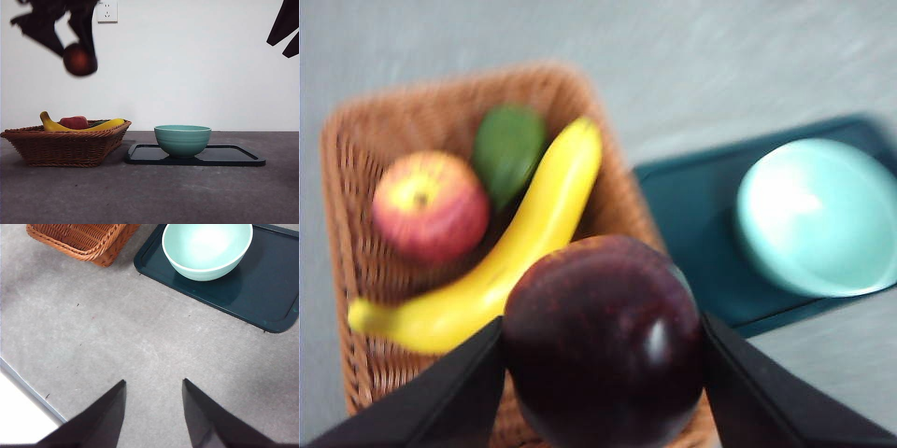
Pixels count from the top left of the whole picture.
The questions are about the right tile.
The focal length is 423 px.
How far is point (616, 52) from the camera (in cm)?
42.9
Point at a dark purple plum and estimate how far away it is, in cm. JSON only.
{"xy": [603, 341], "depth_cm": 9.4}
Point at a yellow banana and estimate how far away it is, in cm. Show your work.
Pixel: (500, 262)
Opposite edges: (388, 340), (599, 166)
Apparent size = sqrt((599 - 388)^2 + (340 - 166)^2) = 273 px
Actual size: about 17.2 cm
Depth = focal length * actual size / apparent size = 423 * 17.2 / 273 = 26.7 cm
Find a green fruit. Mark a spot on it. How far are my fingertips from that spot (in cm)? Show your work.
Where the fingertips would meet: pixel (608, 326), depth: about 12.3 cm
Green fruit: pixel (509, 150), depth: about 29.6 cm
Forward = object depth - fingertip depth = 29.6 - 12.3 = 17.3 cm
Right of the fingertips: about -6.8 cm
Down from the fingertips: about -8.1 cm
Total distance = sqrt(forward^2 + right^2 + down^2) = sqrt(17.3^2 + (-6.8)^2 + (-8.1)^2) = 20.3 cm
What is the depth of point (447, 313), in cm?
25.2
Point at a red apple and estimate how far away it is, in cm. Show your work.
Pixel: (431, 206)
Opposite edges: (402, 157), (456, 257)
Apparent size = sqrt((456 - 402)^2 + (257 - 157)^2) = 114 px
Actual size: about 7.5 cm
Depth = focal length * actual size / apparent size = 423 * 7.5 / 114 = 27.8 cm
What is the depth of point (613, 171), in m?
0.30
